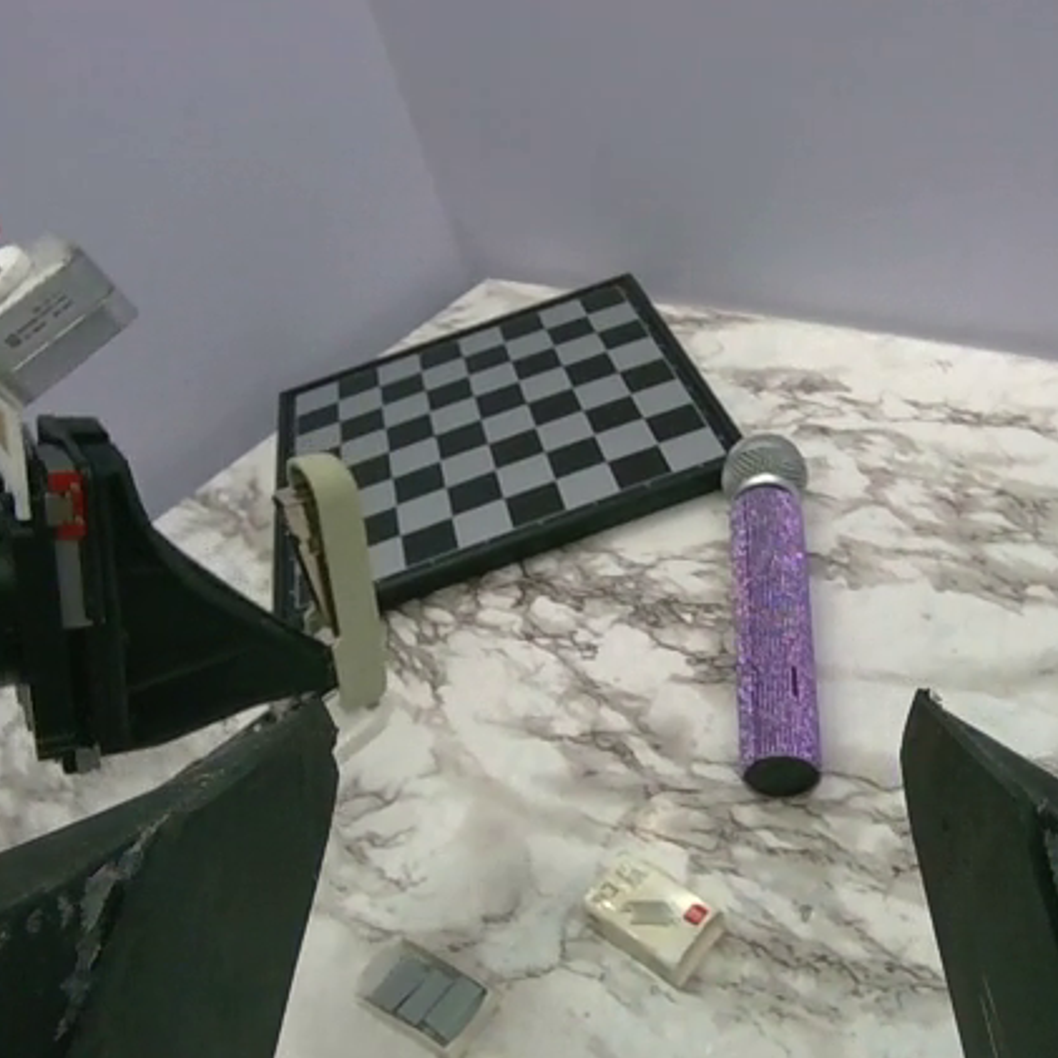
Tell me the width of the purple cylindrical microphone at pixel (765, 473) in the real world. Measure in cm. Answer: 3.8 centimeters
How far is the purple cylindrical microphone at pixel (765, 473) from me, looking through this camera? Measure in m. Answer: 0.567 meters
